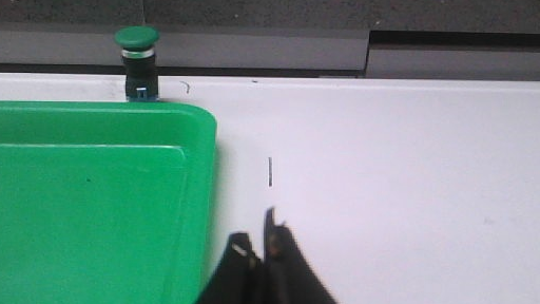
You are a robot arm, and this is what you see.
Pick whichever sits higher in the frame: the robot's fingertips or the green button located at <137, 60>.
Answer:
the green button located at <137, 60>
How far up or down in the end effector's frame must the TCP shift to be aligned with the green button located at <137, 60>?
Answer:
0.031 metres down
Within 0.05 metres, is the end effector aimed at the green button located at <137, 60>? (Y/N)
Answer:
N
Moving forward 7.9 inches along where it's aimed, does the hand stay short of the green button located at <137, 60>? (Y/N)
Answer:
Y
